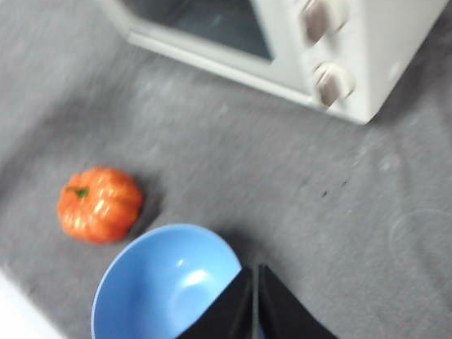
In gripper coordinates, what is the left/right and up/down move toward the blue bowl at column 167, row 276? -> 84 millimetres left, then 138 millimetres down
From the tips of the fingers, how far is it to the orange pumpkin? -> About 295 millimetres
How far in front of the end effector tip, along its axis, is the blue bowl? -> About 201 millimetres
